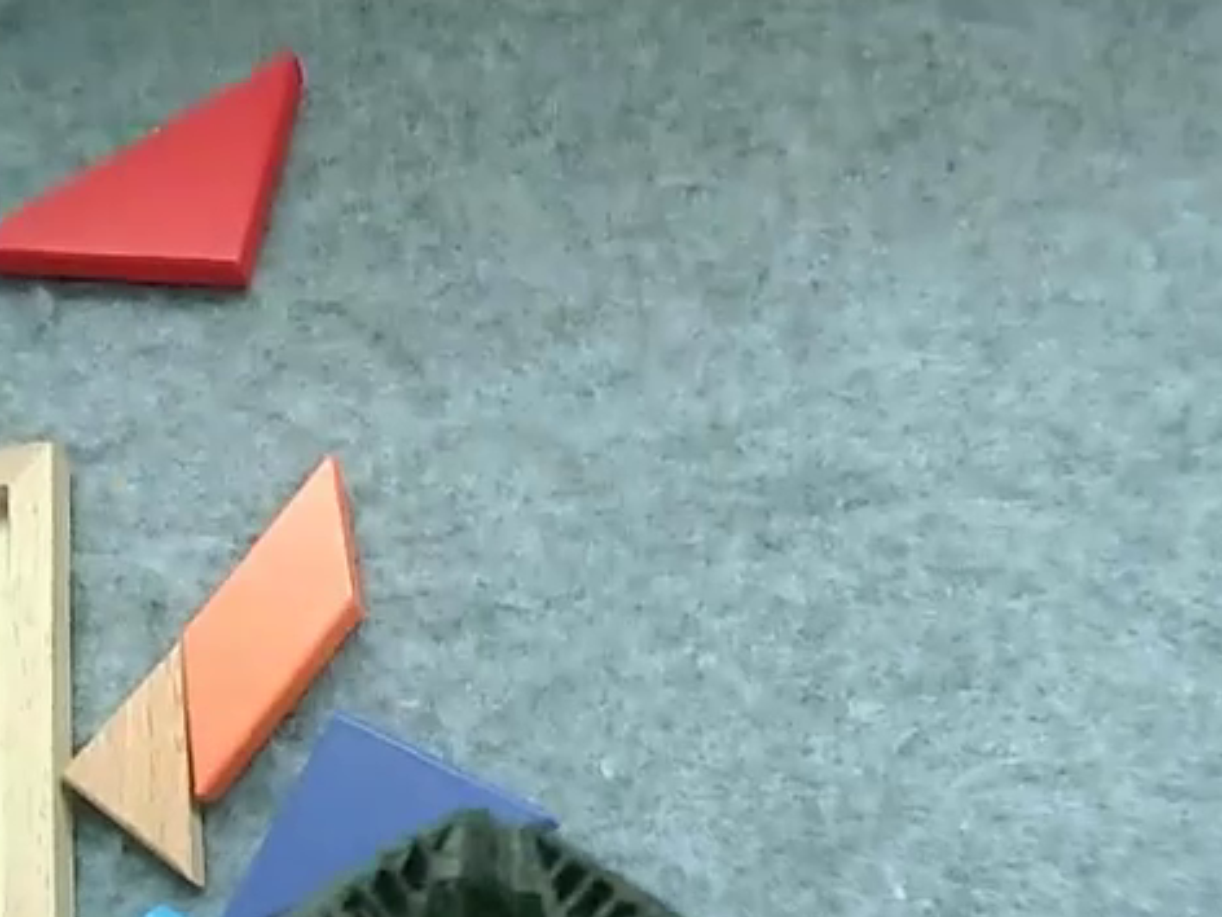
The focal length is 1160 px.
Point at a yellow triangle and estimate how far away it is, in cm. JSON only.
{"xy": [130, 770], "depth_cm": 22.3}
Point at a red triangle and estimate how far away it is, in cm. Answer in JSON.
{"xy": [169, 208], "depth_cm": 27.9}
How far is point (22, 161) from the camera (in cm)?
29.9
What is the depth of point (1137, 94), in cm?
29.2
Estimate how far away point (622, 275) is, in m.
0.276
